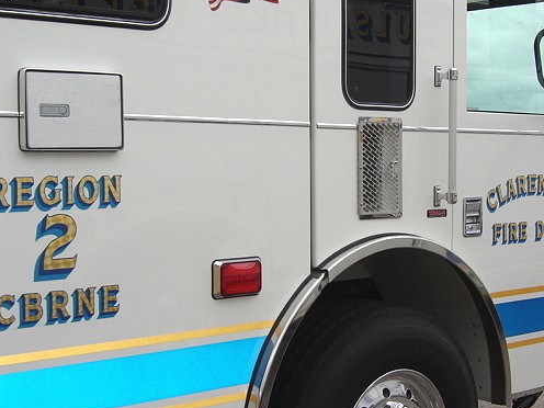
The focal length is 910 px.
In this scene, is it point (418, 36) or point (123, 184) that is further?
point (418, 36)

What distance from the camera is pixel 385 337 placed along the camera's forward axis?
3.58m

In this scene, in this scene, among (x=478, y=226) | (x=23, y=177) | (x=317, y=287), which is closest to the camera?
(x=23, y=177)

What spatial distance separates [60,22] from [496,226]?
2194 mm

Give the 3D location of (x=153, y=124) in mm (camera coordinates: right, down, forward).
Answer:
(-387, -259, 2968)

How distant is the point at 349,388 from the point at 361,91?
45.8 inches

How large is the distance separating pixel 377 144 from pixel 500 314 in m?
1.05

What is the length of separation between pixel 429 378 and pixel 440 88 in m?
1.23

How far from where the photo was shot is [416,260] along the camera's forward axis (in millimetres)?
4051

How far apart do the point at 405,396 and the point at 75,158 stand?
173cm

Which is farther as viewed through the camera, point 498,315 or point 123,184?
point 498,315

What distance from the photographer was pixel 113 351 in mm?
2894

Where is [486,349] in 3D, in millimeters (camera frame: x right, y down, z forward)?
(985, 667, 4131)

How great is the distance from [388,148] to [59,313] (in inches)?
60.6

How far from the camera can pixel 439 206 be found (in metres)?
3.84

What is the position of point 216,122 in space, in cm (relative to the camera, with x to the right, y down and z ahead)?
(-19, -28, 313)

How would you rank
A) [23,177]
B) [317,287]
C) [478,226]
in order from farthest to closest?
1. [478,226]
2. [317,287]
3. [23,177]

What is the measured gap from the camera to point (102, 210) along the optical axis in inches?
113

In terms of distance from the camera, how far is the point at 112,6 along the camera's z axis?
2899 millimetres

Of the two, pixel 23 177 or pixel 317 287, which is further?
pixel 317 287

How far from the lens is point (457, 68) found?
13.0 feet

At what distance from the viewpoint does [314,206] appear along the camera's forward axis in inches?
134

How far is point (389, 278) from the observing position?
13.5ft
